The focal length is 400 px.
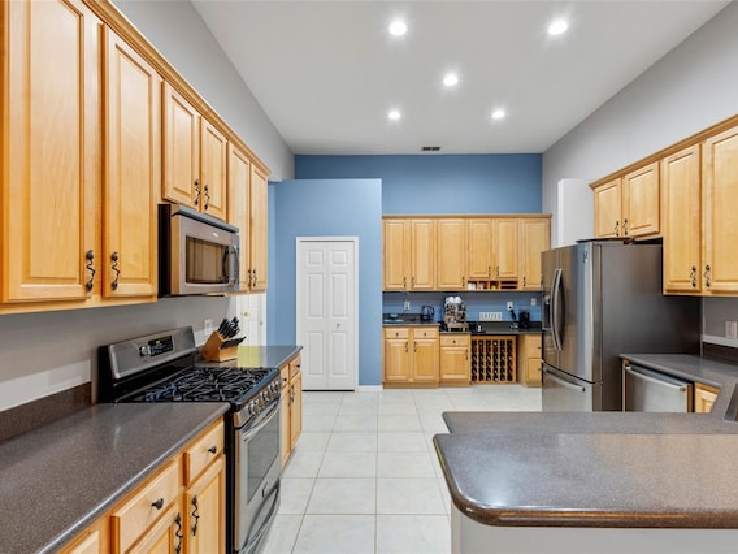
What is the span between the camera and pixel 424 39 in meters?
3.24

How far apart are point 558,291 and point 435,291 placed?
8.69 ft

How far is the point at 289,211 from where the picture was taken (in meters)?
5.44

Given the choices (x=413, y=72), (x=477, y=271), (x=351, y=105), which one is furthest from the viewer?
(x=477, y=271)

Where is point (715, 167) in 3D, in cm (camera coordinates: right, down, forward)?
(221, -70, 251)

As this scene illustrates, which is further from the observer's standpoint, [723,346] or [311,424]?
[311,424]

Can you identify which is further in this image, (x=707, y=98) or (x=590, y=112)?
(x=590, y=112)

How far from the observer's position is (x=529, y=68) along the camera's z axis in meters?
3.66

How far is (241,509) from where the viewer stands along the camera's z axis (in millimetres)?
1864

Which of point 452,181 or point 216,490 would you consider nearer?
point 216,490

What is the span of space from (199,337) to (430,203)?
419 cm

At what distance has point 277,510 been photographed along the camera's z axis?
2572 millimetres

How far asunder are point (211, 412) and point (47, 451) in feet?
1.81

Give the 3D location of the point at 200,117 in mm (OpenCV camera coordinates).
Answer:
(-961, -910, 2291)

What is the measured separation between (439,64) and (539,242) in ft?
10.5

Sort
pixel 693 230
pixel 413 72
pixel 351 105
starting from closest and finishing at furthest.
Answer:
1. pixel 693 230
2. pixel 413 72
3. pixel 351 105

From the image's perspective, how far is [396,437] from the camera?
380cm

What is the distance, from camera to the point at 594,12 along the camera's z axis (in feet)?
9.45

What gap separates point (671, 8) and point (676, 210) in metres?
1.45

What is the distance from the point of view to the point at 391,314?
6.12m

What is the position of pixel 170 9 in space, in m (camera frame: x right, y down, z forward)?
(-1.24, -1.67, 2.50)

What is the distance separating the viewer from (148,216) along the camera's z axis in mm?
1756

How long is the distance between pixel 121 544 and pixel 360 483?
6.90 ft
